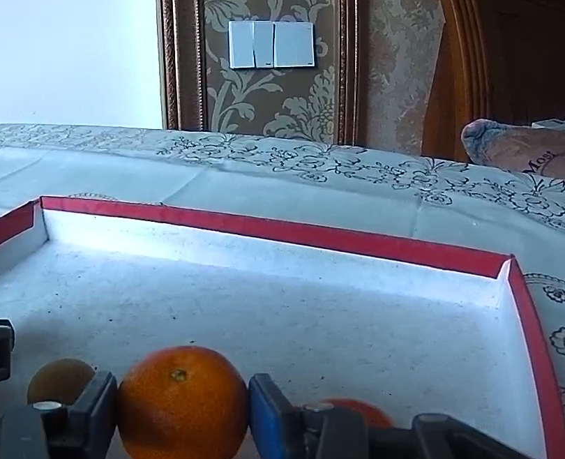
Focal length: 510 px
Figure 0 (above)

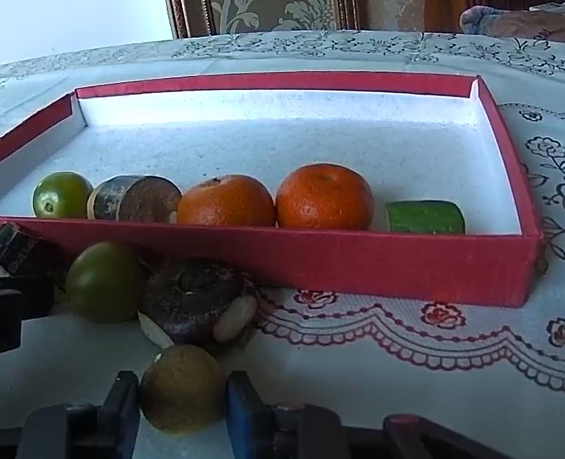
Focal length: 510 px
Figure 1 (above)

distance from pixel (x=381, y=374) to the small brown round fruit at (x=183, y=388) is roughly 3.0in
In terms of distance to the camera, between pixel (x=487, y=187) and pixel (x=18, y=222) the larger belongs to pixel (x=487, y=187).
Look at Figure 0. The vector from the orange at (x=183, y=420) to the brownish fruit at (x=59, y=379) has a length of 3.6in.
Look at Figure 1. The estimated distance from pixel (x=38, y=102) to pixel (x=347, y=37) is 14.5in.
